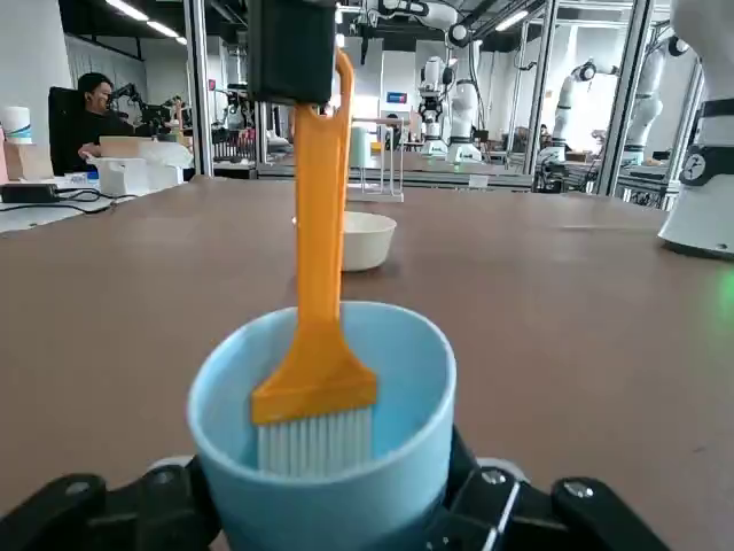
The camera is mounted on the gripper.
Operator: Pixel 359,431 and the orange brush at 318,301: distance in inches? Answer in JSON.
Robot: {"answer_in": 1.9}
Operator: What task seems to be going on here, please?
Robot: Putting a brush into a cup, or taking it out.
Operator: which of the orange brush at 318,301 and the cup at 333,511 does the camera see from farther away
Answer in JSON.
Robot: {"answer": "orange brush"}
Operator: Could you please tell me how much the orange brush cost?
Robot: Sorry, the photo can't tell me.
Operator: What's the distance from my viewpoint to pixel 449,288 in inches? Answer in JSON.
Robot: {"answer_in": 17.5}
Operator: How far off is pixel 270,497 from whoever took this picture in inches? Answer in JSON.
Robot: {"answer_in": 3.4}
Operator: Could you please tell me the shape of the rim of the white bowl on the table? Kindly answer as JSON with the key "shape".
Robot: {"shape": "round"}
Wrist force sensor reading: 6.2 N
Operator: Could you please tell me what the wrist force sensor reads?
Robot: The wrist force sensor reads 6.2 N.
